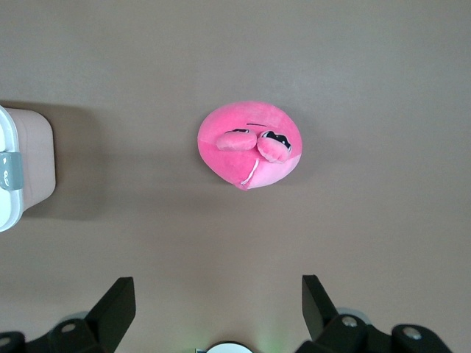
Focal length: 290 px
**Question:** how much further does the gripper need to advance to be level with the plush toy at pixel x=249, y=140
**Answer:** 0.266 m

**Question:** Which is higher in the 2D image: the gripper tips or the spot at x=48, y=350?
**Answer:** The gripper tips

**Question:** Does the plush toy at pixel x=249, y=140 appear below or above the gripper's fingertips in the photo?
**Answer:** Above

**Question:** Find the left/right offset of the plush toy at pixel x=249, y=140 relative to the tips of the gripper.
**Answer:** Right 0.031 m

